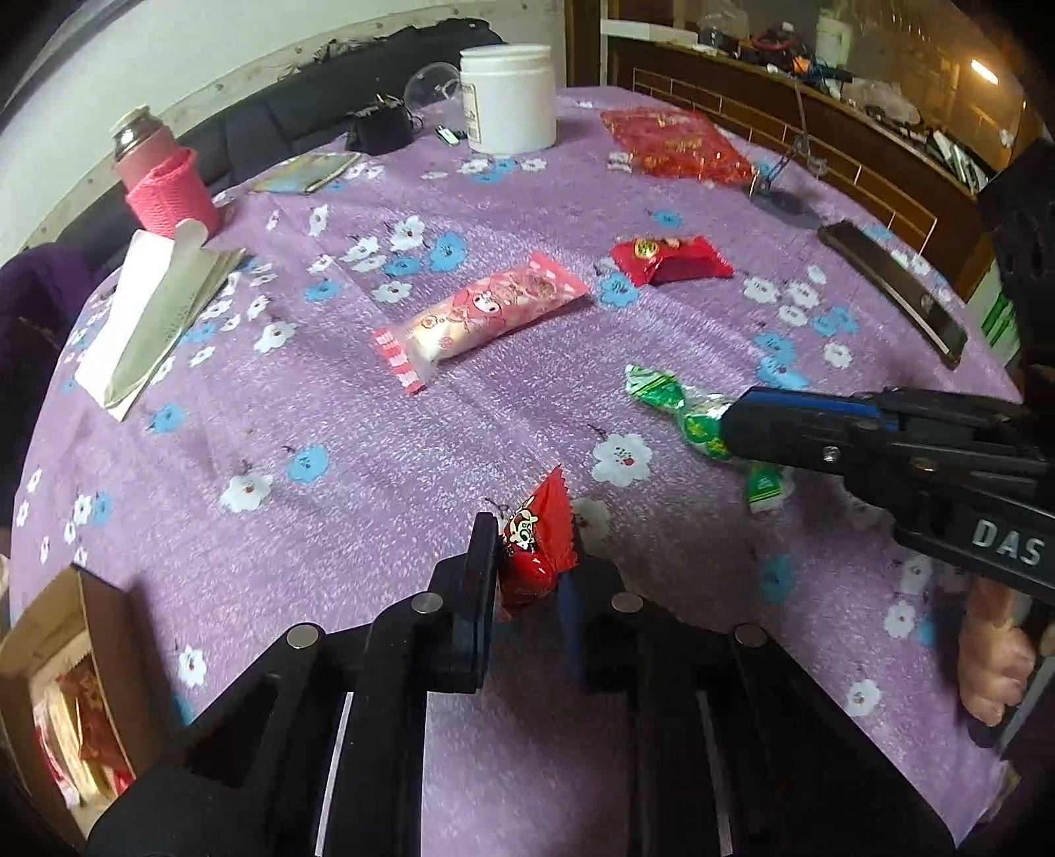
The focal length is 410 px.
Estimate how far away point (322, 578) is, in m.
0.131
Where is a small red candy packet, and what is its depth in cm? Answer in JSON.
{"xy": [539, 550], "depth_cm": 10.1}
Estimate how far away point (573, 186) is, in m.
0.264
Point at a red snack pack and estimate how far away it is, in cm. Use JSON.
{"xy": [668, 258], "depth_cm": 19.2}
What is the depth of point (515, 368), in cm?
17.7
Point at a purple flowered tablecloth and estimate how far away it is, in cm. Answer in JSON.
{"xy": [395, 463], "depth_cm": 15.6}
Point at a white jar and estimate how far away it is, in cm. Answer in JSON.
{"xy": [509, 96], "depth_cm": 25.7}
